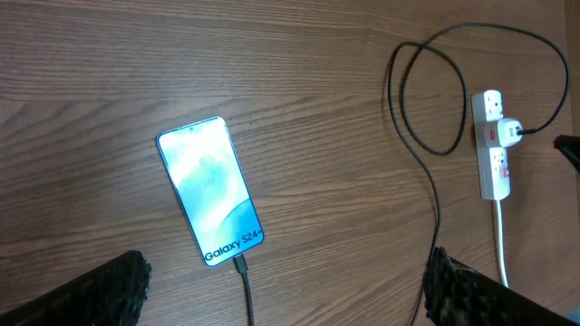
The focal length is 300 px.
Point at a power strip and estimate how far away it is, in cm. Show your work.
Location: (486, 107)
Edges: (485, 91), (496, 199)
Size in pixels = sqrt((496 - 485)^2 + (199 - 91)^2) = 109 px
Physical size ≈ 20.3 cm
Depth = focal length * physical size / size in pixels = 300 * 20.3 / 109 = 55.9 cm
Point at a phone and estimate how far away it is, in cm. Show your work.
Location: (196, 146)
Edges: (188, 125), (234, 256)
Size in pixels = sqrt((234 - 188)^2 + (256 - 125)^2) = 139 px
Physical size ≈ 15.6 cm
Depth = focal length * physical size / size in pixels = 300 * 15.6 / 139 = 33.7 cm
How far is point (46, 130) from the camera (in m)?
0.27
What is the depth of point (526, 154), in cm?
64.7
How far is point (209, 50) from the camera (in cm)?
33.7
